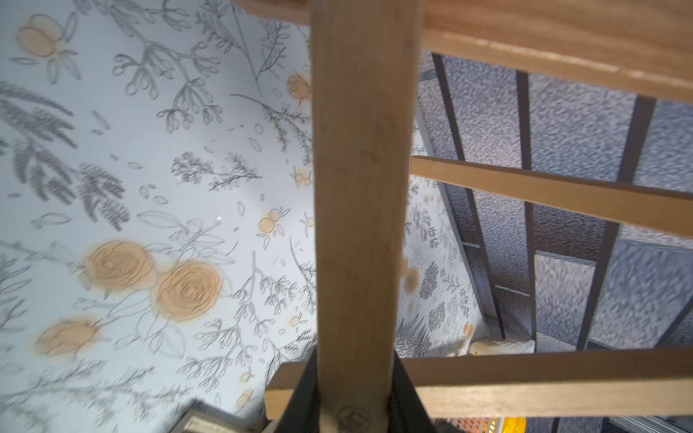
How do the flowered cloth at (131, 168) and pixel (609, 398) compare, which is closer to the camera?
Pixel (609, 398).
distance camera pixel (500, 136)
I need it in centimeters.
About 30.3 centimeters.
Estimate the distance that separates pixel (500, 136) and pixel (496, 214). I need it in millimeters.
About 150 millimeters.
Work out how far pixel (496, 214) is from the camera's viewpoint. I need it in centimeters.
About 40.9 centimeters.
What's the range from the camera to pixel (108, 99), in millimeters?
About 127 millimeters.
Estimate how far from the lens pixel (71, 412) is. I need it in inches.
About 5.3 inches.
